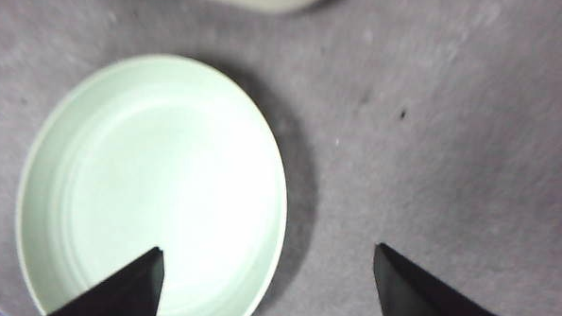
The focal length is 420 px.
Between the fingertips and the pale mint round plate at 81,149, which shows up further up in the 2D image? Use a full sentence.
The pale mint round plate at 81,149 is further up in the 2D image.
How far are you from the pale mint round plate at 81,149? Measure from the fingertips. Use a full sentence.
From the fingertips, the distance to the pale mint round plate at 81,149 comes to 23.3cm.
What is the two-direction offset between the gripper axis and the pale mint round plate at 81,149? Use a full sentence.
The alignment correction needed for the pale mint round plate at 81,149 in the end effector's frame is 13.5cm left and 3.5cm down.
